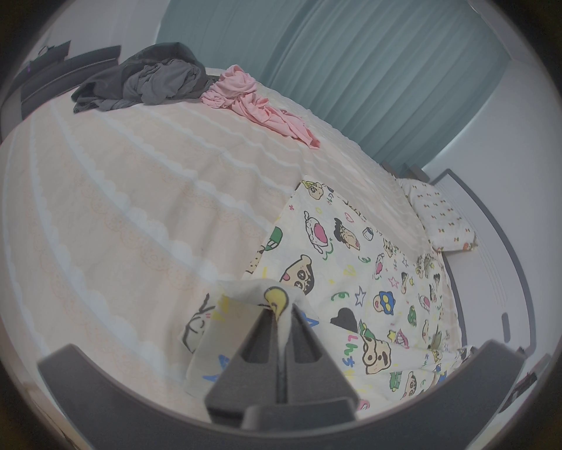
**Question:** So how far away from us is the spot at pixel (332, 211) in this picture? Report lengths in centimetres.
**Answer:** 24.0

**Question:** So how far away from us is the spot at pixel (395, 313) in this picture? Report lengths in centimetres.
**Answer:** 18.5

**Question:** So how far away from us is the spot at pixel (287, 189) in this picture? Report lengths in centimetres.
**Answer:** 22.3

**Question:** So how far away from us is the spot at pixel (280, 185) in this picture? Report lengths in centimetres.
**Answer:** 22.4

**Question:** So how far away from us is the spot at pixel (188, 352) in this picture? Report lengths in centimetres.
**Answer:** 7.4

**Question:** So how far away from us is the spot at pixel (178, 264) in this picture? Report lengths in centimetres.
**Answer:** 10.7

